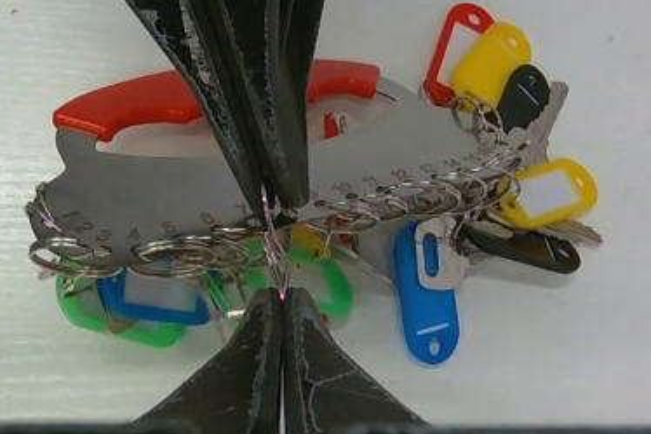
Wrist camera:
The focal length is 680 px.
### Suppose each object is pasted where the other one was. Is the blue-tagged key located at (429, 312) now to the left or right of the yellow-tagged key located at (557, 190)?
Right.

### With col = int(2 * x / width), which index would the blue-tagged key located at (429, 312) get, column 1 or column 0?
Column 1.

### Would the yellow-tagged key located at (557, 190) mostly fit inside a crop of the image's right half?
Yes.

